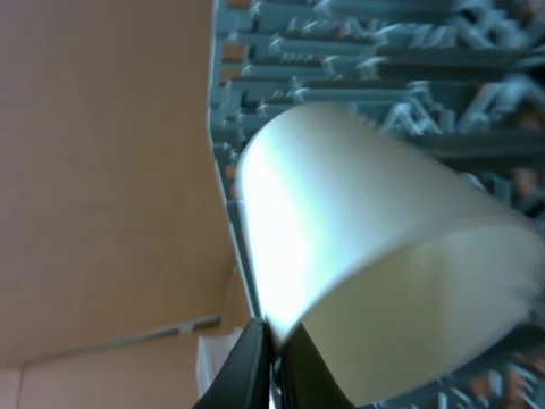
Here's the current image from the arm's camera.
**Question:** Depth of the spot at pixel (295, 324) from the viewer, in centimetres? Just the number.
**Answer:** 8

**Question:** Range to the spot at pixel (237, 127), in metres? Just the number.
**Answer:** 0.50

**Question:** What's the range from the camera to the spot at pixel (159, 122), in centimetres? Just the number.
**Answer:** 56

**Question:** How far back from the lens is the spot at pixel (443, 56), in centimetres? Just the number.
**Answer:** 16

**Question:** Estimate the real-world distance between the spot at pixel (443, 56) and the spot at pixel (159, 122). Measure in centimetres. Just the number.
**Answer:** 48

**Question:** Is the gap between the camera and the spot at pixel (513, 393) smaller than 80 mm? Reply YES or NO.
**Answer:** NO

